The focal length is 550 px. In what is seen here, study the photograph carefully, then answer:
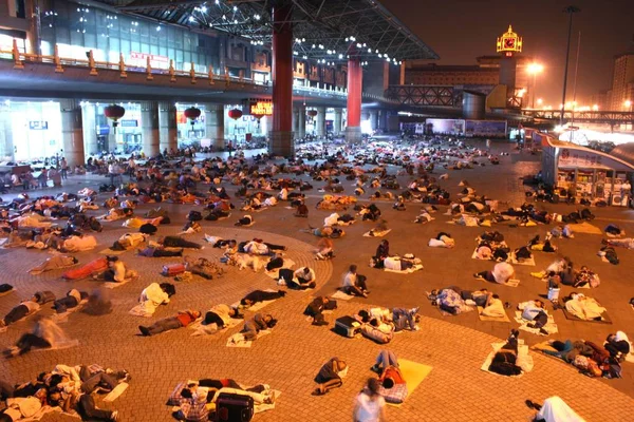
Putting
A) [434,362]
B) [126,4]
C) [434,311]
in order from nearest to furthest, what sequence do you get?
[434,362]
[434,311]
[126,4]

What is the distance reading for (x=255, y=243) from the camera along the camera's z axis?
1650 centimetres

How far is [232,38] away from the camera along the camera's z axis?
7300 cm

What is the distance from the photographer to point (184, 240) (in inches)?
696

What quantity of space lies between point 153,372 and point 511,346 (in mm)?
6317

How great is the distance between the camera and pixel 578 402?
8531mm

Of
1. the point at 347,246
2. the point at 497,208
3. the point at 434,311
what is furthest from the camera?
the point at 497,208

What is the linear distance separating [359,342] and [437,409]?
8.62 ft

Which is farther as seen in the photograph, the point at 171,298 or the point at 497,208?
the point at 497,208

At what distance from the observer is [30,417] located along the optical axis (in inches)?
310

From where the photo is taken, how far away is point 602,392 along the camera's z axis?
8.80 m

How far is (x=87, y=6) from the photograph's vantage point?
52.6m

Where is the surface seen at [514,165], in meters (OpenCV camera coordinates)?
(17.46, -4.07, 48.59)

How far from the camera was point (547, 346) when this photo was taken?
10383 mm

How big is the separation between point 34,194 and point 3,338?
20.2m

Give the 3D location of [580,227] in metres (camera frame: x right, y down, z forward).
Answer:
(10.21, 0.63, 21.25)

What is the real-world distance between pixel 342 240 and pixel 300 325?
7627mm

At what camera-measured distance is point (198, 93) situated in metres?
53.3

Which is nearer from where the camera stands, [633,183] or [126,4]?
[633,183]

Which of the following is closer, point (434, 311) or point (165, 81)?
point (434, 311)

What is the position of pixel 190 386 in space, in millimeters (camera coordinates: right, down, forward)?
(-1964, 2736, 8531)

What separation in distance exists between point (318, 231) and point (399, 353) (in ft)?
31.5

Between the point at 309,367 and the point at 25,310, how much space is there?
647 centimetres
